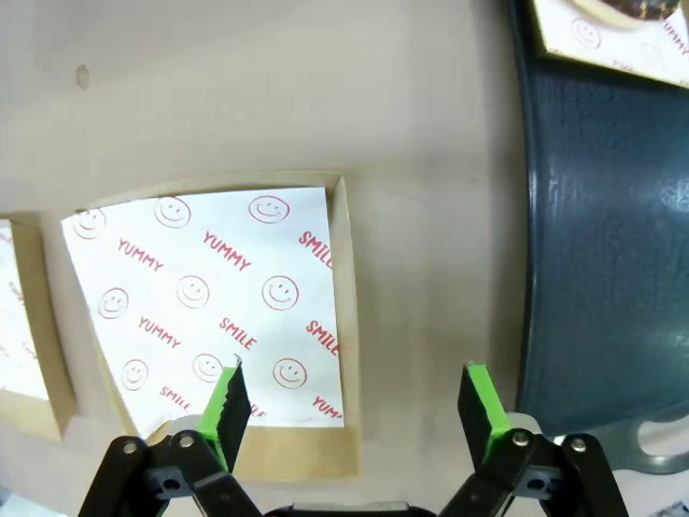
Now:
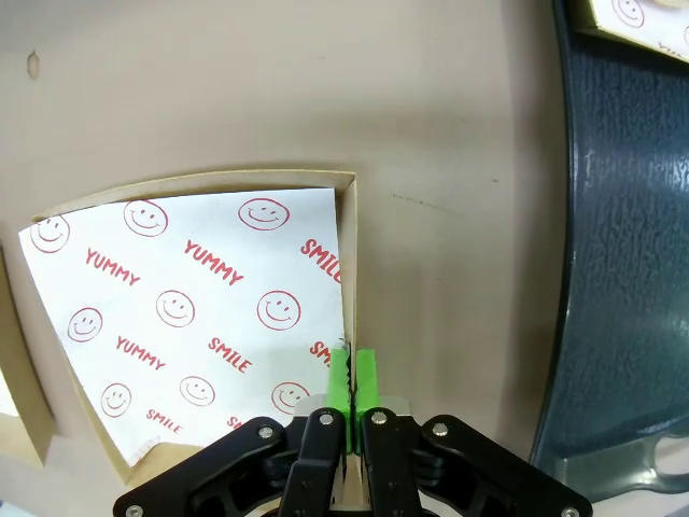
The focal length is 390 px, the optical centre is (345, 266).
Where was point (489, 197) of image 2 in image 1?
[463, 197]
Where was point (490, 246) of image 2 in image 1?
[465, 238]
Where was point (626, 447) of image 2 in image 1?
[607, 434]
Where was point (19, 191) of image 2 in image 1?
[63, 186]
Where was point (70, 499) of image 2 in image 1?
[81, 481]
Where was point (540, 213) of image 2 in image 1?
[509, 210]
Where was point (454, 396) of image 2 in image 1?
[439, 374]
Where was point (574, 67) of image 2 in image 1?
[535, 85]
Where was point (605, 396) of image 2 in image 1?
[580, 380]
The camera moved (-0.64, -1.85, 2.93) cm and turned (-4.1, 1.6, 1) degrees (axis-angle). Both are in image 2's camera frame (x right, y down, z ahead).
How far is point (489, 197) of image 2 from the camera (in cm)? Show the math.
Match in image 1: (463, 197)
Lens distortion: too large to triangulate
Depth by eye ≈ 14.0 cm
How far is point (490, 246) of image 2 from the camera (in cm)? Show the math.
Match in image 1: (465, 238)
Lens distortion: too large to triangulate
Depth by eye ≈ 14.5 cm
